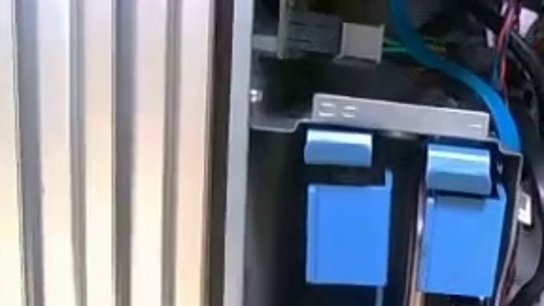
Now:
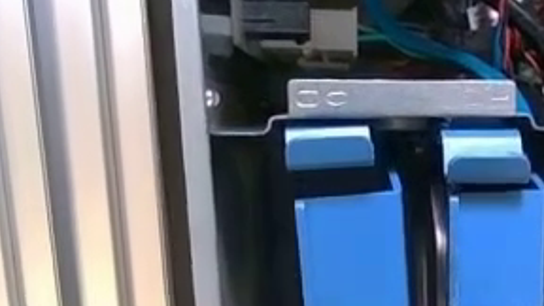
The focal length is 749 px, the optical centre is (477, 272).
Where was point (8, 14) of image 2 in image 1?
out of view
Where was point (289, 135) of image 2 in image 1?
[310, 135]
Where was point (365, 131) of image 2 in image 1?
[368, 139]
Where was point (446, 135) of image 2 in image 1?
[432, 148]
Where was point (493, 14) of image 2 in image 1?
[497, 43]
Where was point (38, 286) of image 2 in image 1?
[97, 211]
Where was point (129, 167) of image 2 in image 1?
[185, 120]
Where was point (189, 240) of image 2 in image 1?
[226, 208]
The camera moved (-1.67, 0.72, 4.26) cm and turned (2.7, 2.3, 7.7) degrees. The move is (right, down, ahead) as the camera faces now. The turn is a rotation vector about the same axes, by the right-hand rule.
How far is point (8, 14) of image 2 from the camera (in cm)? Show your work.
Match in image 1: out of view, so can't triangulate
Depth ≈ 26.5 cm
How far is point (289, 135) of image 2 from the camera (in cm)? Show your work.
Match in image 1: (310, 135)
Lens distortion: small
With the camera's turn undone = (310, 135) rotated by (-2.7, -2.3, -7.7) degrees = (265, 196)
Disparity in y = 196 - 135 = 61 px
Pixels from centre = 196 - 272 = -76 px
Depth = (focal length · move down - pixels from centre · move ahead) / disparity = (749 · 0.72 - (-76) · 4.26) / 61 = (539.28 - (-323.76)) / 61 = 863.04 / 61 = 14.1 cm
